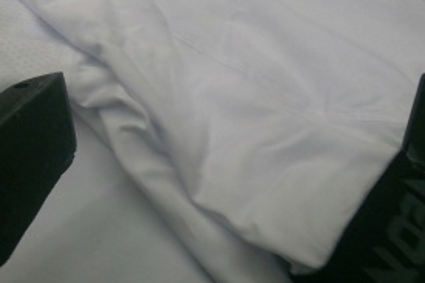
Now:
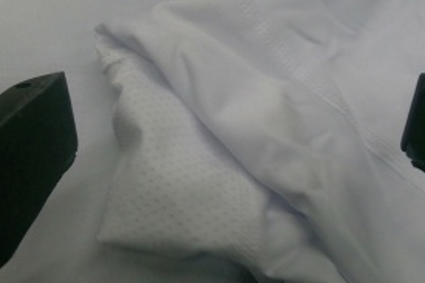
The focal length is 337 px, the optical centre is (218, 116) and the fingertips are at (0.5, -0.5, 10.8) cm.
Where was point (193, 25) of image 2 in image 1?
out of view
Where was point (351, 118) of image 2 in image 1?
[159, 15]
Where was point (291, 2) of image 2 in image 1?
out of view
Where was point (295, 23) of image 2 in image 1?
out of view
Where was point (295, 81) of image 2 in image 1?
out of view
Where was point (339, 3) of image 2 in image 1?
out of view
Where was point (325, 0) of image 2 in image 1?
out of view
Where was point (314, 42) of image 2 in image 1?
out of view
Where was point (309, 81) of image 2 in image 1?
out of view
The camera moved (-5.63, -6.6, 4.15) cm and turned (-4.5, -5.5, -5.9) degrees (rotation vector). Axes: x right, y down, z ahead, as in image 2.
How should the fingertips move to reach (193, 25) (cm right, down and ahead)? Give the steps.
In image 1: out of view, so can't triangulate
Depth ≈ 11.3 cm
Right of the camera = (x - centre x) · depth / focal length = (193 - 218) · 11.3 / 337 = -0.8 cm
Down from the camera = (y - centre y) · depth / focal length = (25 - 116) · 11.3 / 337 = -3.1 cm
Offset = (right, down, depth) - fingertips = (-0.8, -3.1, 11.3) - (0.5, -0.5, 10.8) = (-1.3, -2.6, 0.5) cm
Between the fingers? no
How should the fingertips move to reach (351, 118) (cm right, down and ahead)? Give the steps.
In image 1: (159, 15)
Lens distortion: small
Corrected for the turn = (159, 15) rotated by (4.5, 5.5, 5.9) degrees = (203, -17)
Disparity in x = 203 - 351 = -148 px
Pixels from centre = 203 - 218 = -15 px
Depth = (focal length · move right - pixels from centre · move ahead) / disparity = (337 · (-5.63) - (-15) · 4.15) / (-148) = (-1897.31 - (-62.25)) / (-148) = -1835.06 / (-148) = 12.4 cm
Right of the camera = (x - centre x) · depth / focal length = (351 - 218) · 12.4 / 337 = 4.9 cm
Down from the camera = (y - centre y) · depth / focal length = (118 - 116) · 12.4 / 337 = 0.1 cm
Offset = (right, down, depth) - fingertips = (4.9, 0.1, 12.4) - (0.5, -0.5, 10.8) = (4.4, 0.6, 1.6) cm
Between the fingers? maybe
